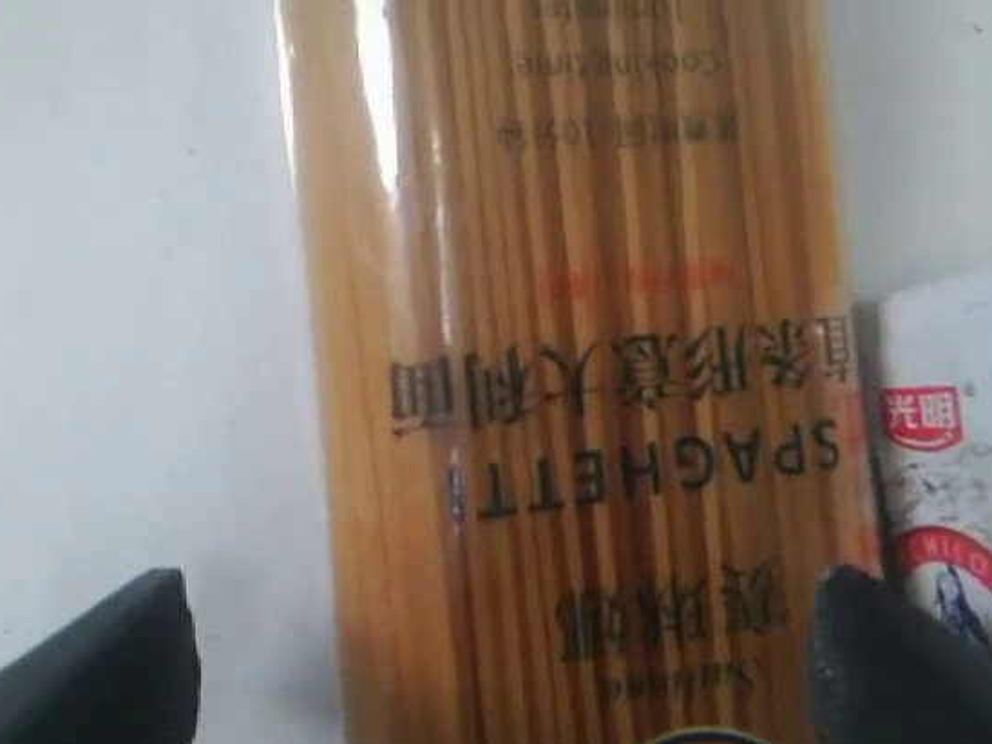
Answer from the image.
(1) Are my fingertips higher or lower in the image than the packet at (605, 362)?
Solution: Lower.
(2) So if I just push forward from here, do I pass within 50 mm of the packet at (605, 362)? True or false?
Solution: True.
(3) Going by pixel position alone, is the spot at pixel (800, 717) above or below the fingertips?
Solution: Below.
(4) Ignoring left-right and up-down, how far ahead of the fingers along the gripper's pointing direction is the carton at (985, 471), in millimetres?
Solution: About 22 mm.
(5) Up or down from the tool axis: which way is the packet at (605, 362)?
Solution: Up.
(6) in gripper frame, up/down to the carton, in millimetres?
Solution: 13 mm up.
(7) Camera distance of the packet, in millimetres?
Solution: About 128 mm.
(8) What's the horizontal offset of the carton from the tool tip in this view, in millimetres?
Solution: 72 mm to the right.
